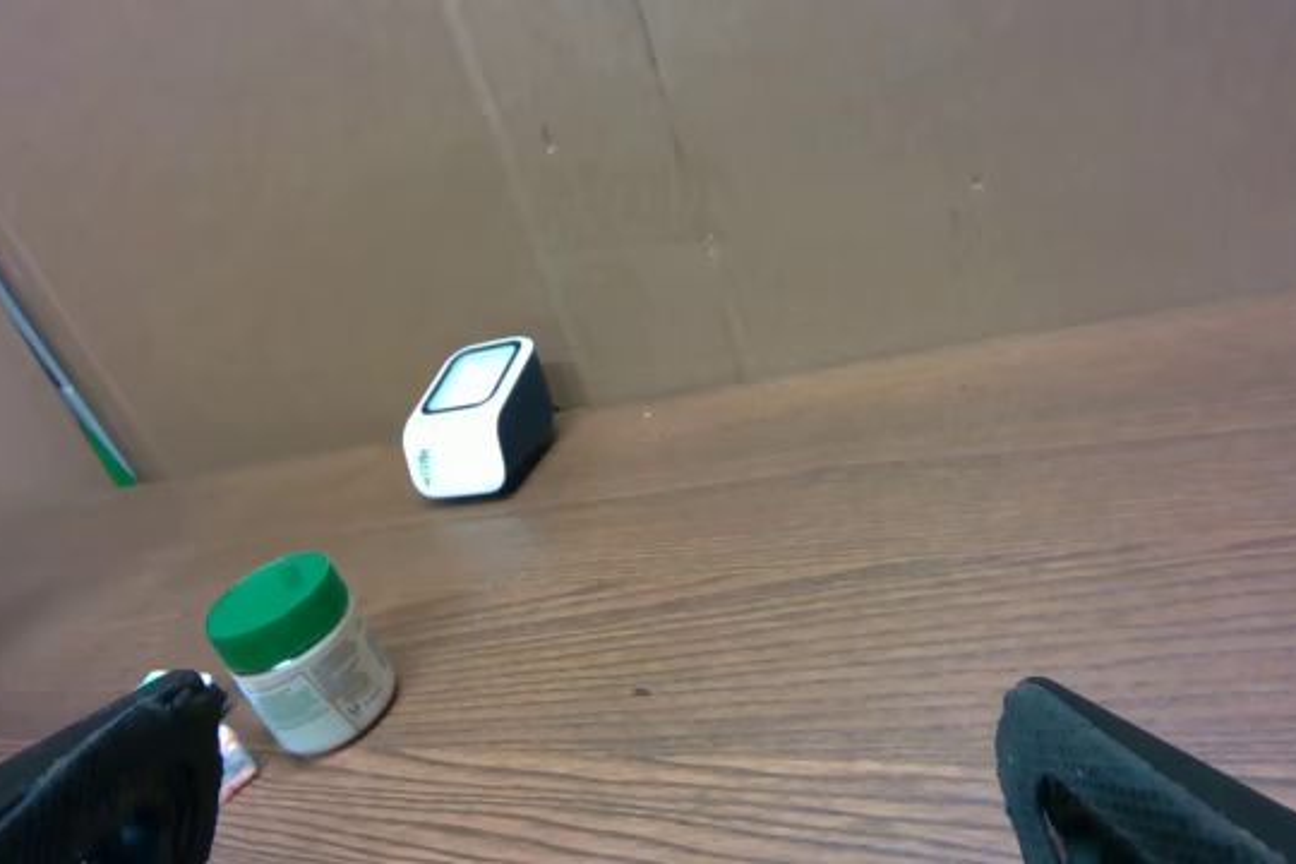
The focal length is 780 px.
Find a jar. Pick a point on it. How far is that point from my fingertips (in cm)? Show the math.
Where the fingertips would meet: pixel (627, 714), depth ≈ 9.5 cm
Jar: pixel (286, 632), depth ≈ 36.6 cm
Forward = object depth − fingertip depth = 36.6 − 9.5 = 27.1 cm
Right of the fingertips ≈ -16.1 cm
Down from the fingertips ≈ 6.1 cm
Distance = √(forward² + right² + down²) = √(27.1² + (-16.1)² + 6.1²) = 32.1 cm
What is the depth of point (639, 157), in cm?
59.1
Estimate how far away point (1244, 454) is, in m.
0.373
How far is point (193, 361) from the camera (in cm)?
87.3
